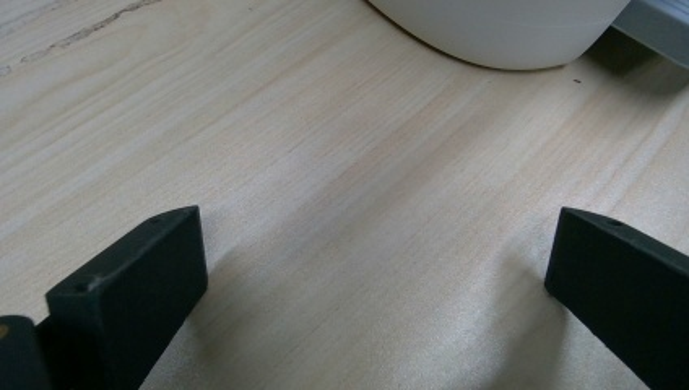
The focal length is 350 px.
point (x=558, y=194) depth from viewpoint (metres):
0.111
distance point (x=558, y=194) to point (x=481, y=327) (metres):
0.050
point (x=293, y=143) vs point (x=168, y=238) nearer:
point (x=168, y=238)
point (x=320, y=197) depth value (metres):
0.111
